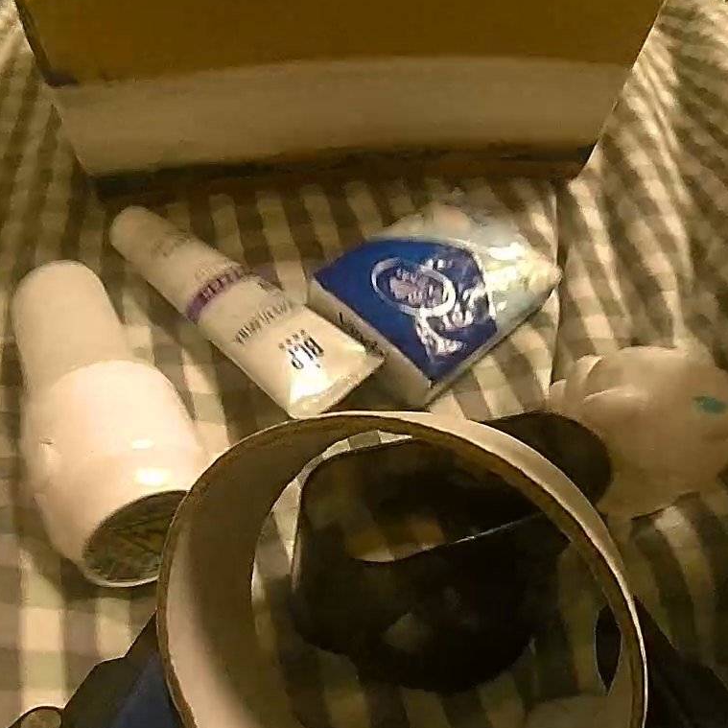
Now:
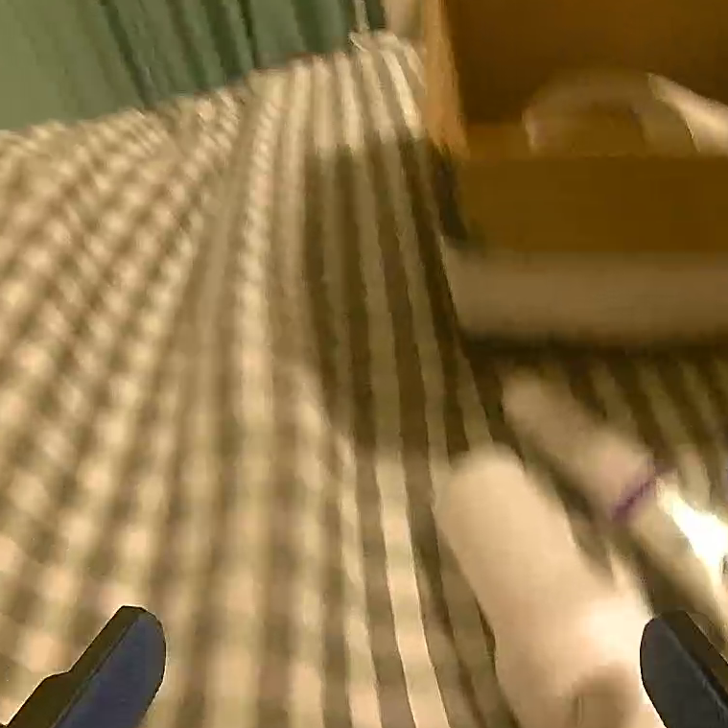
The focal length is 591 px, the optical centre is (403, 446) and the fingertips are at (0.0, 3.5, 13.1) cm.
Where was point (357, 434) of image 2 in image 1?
out of view
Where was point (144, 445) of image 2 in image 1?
out of view
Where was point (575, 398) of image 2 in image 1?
[189, 227]
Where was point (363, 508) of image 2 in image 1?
out of view
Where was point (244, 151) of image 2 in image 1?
out of view
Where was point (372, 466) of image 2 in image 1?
out of view
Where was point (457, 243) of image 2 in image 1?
[53, 81]
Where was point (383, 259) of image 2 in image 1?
[43, 131]
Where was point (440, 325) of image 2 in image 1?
[79, 178]
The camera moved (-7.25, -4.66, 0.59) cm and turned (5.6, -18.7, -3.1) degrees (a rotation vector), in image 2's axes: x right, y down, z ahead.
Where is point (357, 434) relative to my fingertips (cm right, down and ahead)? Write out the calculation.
Match in image 1: out of view, so can't triangulate
Estimated depth ≈ 18.8 cm
Right of the camera = (x - centre x) × depth / focal length = (357 - 403) × 18.8 / 591 = -1.5 cm
Down from the camera = (y - centre y) × depth / focal length = (434 - 446) × 18.8 / 591 = -0.4 cm
Offset = (right, down, depth) - fingertips = (-1.5, -0.4, 18.8) - (0.0, 3.5, 13.1) = (-1.5, -3.9, 5.7) cm
Would closing now pinch that exact spot? no
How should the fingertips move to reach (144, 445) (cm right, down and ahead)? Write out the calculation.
Match in image 1: out of view, so can't triangulate
Estimated depth ≈ 17.6 cm
Right of the camera ≈ -8.3 cm
Down from the camera ≈ 0.0 cm
Offset = (right, down, depth) - fingertips = (-8.3, 0.0, 17.6) - (0.0, 3.5, 13.1) = (-8.3, -3.5, 4.5) cm
Would closing now pinch that exact spot? no
